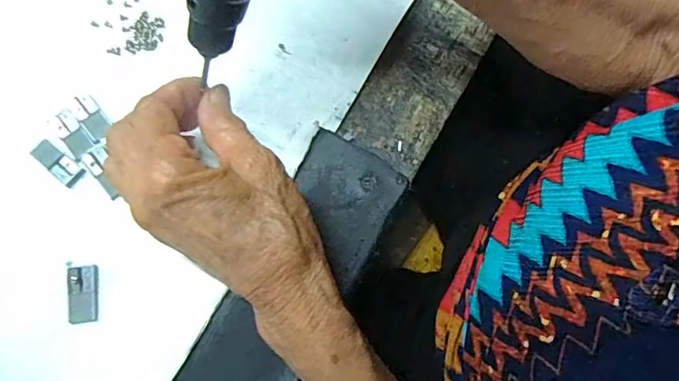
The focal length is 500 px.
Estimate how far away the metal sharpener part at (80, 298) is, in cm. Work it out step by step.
Edges: (82, 265), (84, 323)
True size ≈ 2.8 cm
Size in pixels = √((84 - 82)² + (323 - 265)²) = 58 px
Depth = focal length × true size / size in pixels = 500 × 2.8 / 58 = 24.1 cm
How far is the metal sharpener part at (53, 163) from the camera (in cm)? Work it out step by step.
Edges: (38, 144), (78, 180)
True size ≈ 2.9 cm
Size in pixels = √((78 - 38)² + (180 - 144)²) = 54 px
Depth = focal length × true size / size in pixels = 500 × 2.9 / 54 = 26.9 cm
